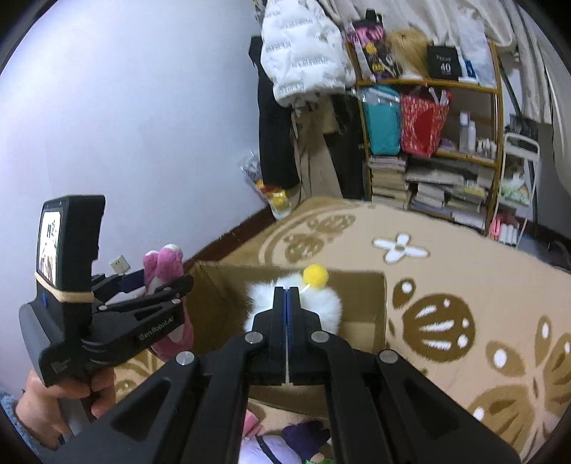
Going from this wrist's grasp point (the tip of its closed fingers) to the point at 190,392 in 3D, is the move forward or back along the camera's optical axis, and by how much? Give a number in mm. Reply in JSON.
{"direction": "back", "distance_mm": 77}

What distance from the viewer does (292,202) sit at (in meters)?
1.217

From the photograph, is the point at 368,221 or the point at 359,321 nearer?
the point at 359,321

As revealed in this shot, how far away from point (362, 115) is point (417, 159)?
34.4 cm

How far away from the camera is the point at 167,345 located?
0.542 ft

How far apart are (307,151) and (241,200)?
488 mm

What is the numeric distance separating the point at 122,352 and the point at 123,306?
1.79 inches

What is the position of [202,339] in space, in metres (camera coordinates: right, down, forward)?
(-0.122, 0.151, 0.283)

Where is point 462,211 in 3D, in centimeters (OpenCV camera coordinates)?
(87.1, -12.4, 81.7)

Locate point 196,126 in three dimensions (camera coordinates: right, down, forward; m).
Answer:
(-0.451, -0.561, 0.953)

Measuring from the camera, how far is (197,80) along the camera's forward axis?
2.809ft

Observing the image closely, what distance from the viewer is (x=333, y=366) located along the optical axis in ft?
0.200

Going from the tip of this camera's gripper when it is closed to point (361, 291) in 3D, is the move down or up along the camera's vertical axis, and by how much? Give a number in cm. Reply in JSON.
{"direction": "down", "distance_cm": 2.4}

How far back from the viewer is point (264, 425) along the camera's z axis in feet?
0.631

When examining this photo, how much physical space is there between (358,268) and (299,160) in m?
0.851

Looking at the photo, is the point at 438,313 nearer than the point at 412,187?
Yes

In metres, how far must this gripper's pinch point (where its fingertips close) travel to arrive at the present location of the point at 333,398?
0.082

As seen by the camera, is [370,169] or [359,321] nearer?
[359,321]

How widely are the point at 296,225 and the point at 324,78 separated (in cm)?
55.7

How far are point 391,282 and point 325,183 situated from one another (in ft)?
2.939

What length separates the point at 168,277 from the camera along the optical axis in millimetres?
192

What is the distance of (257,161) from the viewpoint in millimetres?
1147

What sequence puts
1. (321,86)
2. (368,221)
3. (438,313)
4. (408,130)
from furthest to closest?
(408,130) > (321,86) > (368,221) > (438,313)

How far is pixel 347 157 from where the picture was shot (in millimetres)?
1086

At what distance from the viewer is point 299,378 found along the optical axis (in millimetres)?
66

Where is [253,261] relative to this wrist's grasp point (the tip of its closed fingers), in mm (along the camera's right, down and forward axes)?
(-69, 16, 337)

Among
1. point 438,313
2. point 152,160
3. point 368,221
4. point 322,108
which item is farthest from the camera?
point 322,108
